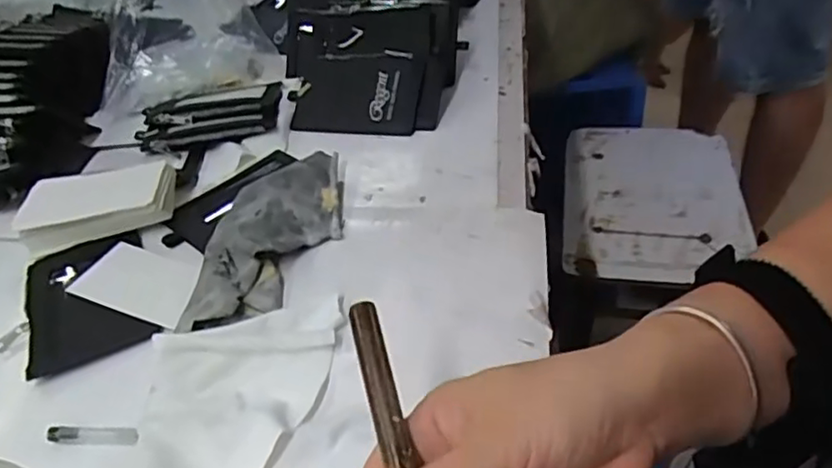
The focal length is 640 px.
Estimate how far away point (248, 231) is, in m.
0.415
